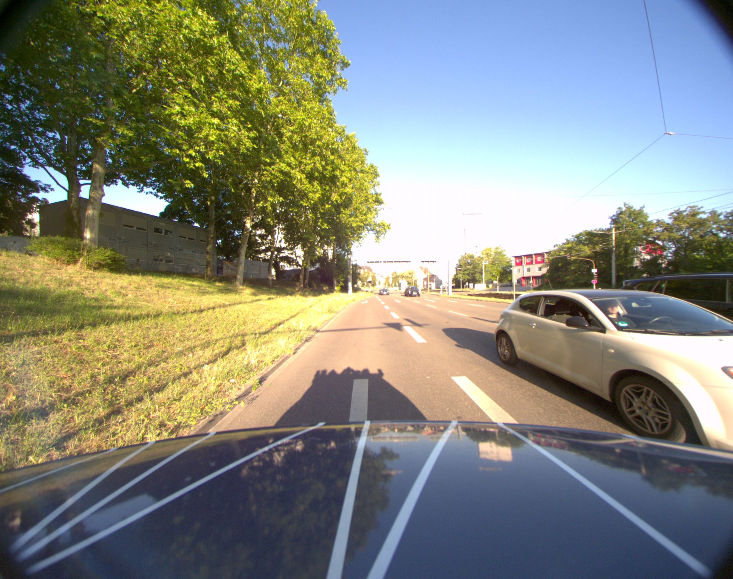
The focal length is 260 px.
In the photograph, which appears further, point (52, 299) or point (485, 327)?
point (485, 327)

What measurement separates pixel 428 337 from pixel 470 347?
1734 millimetres

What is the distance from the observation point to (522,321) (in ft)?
14.9

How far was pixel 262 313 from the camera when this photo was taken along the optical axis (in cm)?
1295

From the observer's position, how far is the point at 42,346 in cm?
469

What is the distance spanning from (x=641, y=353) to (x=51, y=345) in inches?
351

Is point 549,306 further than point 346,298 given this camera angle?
No

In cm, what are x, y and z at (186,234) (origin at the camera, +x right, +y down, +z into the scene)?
(-2015, -638, 2861)

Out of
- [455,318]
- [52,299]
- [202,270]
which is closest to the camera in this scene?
[52,299]

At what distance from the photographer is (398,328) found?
1055 centimetres

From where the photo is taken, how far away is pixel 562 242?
60.1m

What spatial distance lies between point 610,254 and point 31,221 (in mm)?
74253

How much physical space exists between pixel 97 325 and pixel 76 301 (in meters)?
2.33

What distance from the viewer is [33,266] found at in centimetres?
886

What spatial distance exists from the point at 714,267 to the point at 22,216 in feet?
227

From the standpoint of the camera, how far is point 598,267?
4733cm

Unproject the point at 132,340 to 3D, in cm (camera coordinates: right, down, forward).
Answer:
(-537, 109, 587)

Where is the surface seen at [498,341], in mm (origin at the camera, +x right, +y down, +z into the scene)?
(2641, 988, 5186)

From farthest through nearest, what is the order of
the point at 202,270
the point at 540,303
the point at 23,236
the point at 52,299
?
1. the point at 202,270
2. the point at 23,236
3. the point at 52,299
4. the point at 540,303

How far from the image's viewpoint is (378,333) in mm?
9689

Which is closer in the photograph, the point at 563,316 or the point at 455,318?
the point at 563,316

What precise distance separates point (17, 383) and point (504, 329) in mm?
7692

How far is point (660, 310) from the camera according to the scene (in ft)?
10.4
